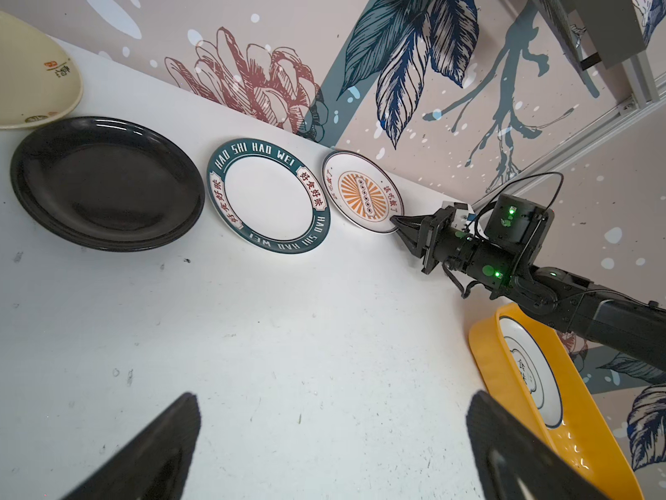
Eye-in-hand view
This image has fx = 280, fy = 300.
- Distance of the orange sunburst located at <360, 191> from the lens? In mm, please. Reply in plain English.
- In camera coordinates, the orange sunburst located at <360, 191> has a depth of 537 millimetres.
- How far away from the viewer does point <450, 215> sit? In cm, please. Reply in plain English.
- In camera coordinates, point <450, 215> has a depth of 44.9 centimetres.
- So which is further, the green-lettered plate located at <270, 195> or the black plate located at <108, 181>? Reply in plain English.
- Comparing how far the green-lettered plate located at <270, 195> and the black plate located at <108, 181> are from the camera, the farther is the green-lettered plate.
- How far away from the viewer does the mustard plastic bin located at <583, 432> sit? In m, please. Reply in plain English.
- Seen from the camera, the mustard plastic bin located at <583, 432> lies at a depth of 0.551 metres.
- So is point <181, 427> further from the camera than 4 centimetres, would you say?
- yes
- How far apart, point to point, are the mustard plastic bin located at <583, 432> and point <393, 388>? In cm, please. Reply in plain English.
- The mustard plastic bin located at <583, 432> and point <393, 388> are 47.2 centimetres apart.
